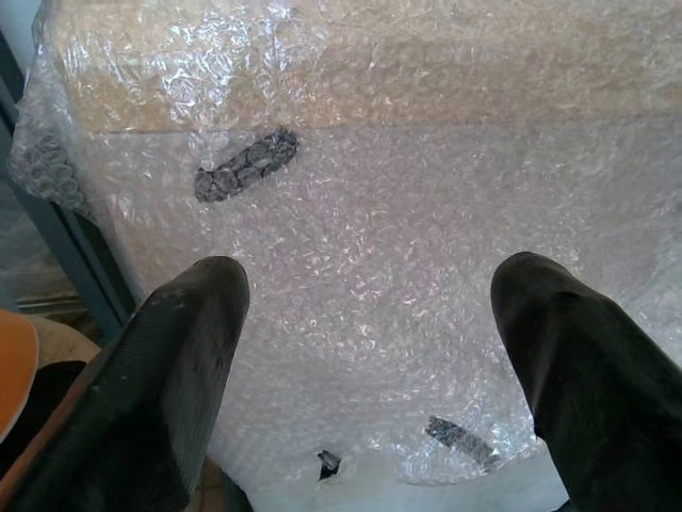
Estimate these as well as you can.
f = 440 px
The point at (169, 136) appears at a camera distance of 7.3 inches.
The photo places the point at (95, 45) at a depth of 6.7 inches.
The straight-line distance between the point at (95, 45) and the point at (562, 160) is 8.0 inches.
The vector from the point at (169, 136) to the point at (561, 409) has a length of 7.0 inches.
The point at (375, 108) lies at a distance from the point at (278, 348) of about 5.8 inches.
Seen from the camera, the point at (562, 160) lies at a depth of 7.8 inches.
